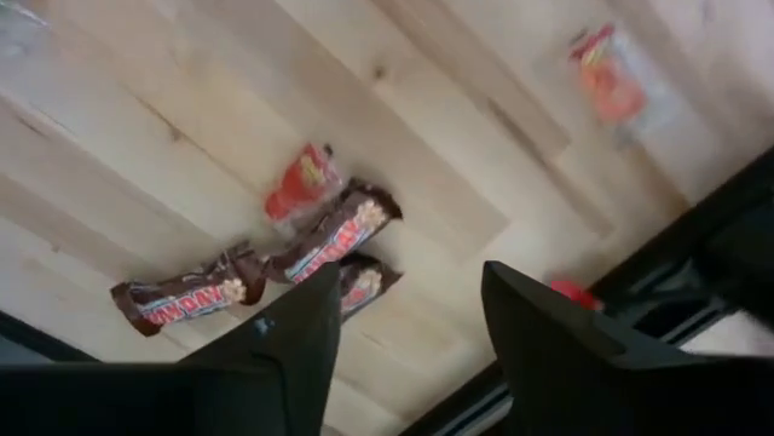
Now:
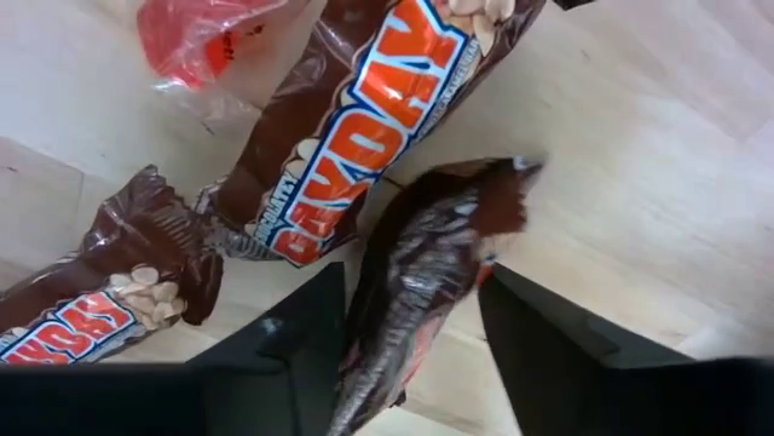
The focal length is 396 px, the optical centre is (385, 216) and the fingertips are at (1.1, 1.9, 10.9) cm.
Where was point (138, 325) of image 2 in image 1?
[225, 302]
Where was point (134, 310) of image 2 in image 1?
[226, 296]
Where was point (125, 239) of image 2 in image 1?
[229, 267]
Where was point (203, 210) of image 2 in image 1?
[265, 261]
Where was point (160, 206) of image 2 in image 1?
[245, 256]
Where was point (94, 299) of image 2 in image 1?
[212, 289]
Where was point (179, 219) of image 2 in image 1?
[252, 263]
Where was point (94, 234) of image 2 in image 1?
[218, 263]
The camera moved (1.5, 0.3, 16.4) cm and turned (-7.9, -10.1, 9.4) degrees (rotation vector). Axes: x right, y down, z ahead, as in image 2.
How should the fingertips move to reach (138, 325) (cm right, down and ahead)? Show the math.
Same point in image 1: (225, 302)
Lens distortion: small
Without the rotation = (225, 302) rotated by (7.9, 10.1, -9.4) degrees = (314, 261)
Shift in x = 314 − 138 = 176 px
Pixels from centre = 314 − 385 = -71 px
Depth = (focal length × move right − pixels from centre × move ahead) / shift = (396 × 1.5 − (-71) × 16.4) / 176 = (594 − (-1164.4)) / 176 = 1758.4 / 176 = 10.0 cm
Right of the camera = (x − centre x) × depth / focal length = (138 − 385) × 10.0 / 396 = -6.2 cm
Down from the camera = (y − centre y) × depth / focal length = (325 − 216) × 10.0 / 396 = 2.8 cm
Offset = (right, down, depth) − fingertips = (-6.2, 2.8, 10.0) − (1.1, 1.9, 10.9) = (-7.3, 0.9, -0.9) cm
Between the fingers? no
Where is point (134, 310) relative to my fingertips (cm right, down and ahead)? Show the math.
Same point in image 1: (226, 296)
Lens distortion: small
Without the rotation = (226, 296) rotated by (7.9, 10.1, -9.4) degrees = (314, 255)
Shift in x = 314 − 134 = 180 px
Pixels from centre = 314 − 385 = -71 px
Depth = (focal length × move right − pixels from centre × move ahead) / shift = (396 × 1.5 − (-71) × 16.4) / 180 = (594 − (-1164.4)) / 180 = 1758.4 / 180 = 9.8 cm
Right of the camera = (x − centre x) × depth / focal length = (134 − 385) × 9.8 / 396 = -6.2 cm
Down from the camera = (y − centre y) × depth / focal length = (310 − 216) × 9.8 / 396 = 2.3 cm
Offset = (right, down, depth) − fingertips = (-6.2, 2.3, 9.8) − (1.1, 1.9, 10.9) = (-7.3, 0.4, -1.1) cm
Between the fingers? no
